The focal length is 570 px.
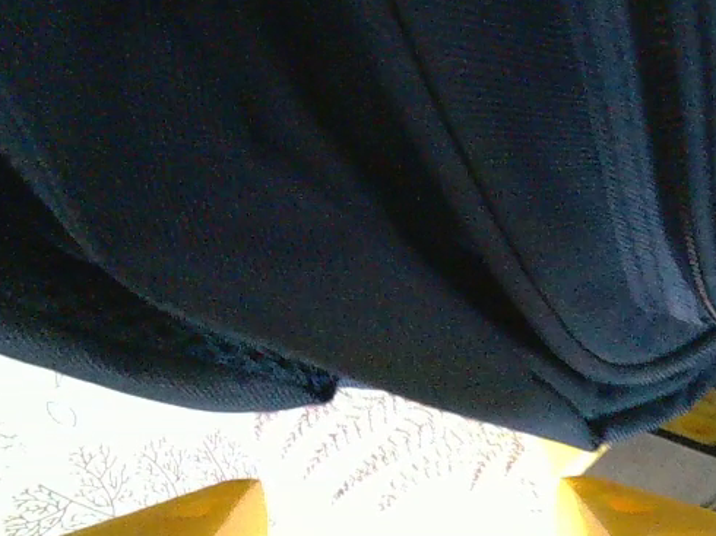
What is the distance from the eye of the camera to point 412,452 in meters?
0.205

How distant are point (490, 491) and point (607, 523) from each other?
0.589 feet

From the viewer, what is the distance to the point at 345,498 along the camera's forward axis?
0.196 metres

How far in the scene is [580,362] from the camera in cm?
10.8

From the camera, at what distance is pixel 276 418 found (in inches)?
6.80

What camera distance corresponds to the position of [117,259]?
3.32 inches

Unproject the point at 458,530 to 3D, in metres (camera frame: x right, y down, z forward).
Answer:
(0.042, 0.111, 0.233)

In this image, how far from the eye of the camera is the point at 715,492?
155 millimetres

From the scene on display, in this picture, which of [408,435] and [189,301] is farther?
[408,435]

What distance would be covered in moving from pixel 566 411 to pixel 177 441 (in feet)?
0.345

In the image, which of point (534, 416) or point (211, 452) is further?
point (211, 452)

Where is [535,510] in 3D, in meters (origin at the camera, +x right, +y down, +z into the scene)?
(0.084, 0.114, 0.257)

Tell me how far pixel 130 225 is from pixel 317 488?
5.23 inches

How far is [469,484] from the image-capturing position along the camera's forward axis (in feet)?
0.745

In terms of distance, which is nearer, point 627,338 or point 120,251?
point 120,251

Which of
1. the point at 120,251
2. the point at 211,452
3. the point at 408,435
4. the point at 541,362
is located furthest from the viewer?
the point at 408,435

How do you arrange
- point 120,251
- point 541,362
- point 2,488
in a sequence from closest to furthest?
point 120,251, point 541,362, point 2,488

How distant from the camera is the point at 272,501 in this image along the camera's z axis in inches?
7.15

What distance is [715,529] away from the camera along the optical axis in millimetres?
66

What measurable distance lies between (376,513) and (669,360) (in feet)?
0.419

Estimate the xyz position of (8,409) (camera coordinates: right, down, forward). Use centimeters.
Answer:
(-8.1, 3.3, 13.7)

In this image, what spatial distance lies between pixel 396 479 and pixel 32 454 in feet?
0.385
